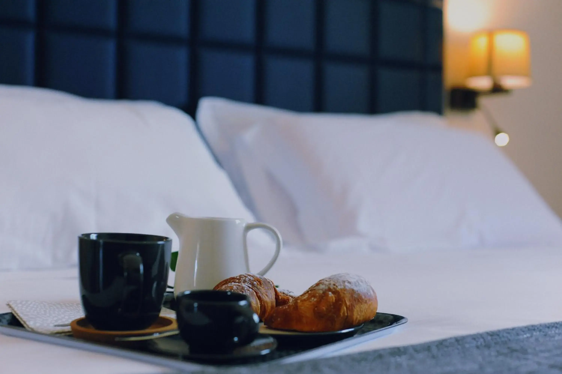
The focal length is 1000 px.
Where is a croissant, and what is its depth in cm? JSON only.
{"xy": [327, 305], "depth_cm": 95.9}
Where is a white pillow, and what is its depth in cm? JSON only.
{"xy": [240, 163], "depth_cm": 207.7}
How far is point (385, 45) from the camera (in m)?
2.635
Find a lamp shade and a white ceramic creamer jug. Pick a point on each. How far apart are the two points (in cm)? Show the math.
Lamp shade: pixel (499, 60), depth ≈ 273.9 cm
White ceramic creamer jug: pixel (213, 250), depth ≈ 114.9 cm
Offset across the image ≈ 79.9 cm
Depth offset = 273.9 − 114.9 = 159.0 cm
Distance = √(offset across the image² + depth offset²) = √(79.9² + 159.0²) = 177.9 cm
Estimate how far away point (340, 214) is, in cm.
195.7
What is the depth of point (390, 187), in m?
1.996
